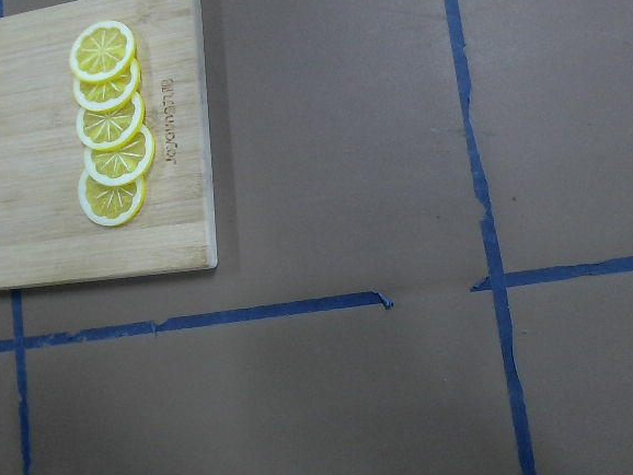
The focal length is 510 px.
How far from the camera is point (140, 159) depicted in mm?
404

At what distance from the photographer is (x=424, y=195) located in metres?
0.378

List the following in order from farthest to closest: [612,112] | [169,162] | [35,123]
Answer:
[35,123] → [169,162] → [612,112]

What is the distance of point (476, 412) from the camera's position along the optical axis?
35.8 centimetres

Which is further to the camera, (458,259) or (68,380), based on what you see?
(68,380)

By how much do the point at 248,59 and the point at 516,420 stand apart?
34.3cm

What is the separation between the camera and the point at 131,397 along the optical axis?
41.4 centimetres

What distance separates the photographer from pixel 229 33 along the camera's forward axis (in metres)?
0.422

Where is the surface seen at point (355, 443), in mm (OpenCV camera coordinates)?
(29, 152, 374)

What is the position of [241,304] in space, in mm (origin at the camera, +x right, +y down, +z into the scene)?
(-59, 53, 401)

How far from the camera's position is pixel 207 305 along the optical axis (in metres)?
0.406

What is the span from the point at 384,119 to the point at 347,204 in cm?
7.1

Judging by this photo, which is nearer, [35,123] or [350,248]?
[350,248]

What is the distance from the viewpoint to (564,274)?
35.3cm

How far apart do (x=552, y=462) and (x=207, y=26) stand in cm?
42.6

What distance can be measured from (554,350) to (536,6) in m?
0.253

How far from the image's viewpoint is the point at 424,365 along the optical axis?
0.368m

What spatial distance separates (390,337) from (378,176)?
0.121m

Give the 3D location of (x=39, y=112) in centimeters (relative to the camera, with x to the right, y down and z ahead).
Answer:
(-23.6, -10.7, 43.6)

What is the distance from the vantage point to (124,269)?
0.407 meters

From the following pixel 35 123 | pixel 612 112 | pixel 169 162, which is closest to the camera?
pixel 612 112

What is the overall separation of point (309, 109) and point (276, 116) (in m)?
0.027

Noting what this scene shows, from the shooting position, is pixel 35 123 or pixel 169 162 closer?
pixel 169 162
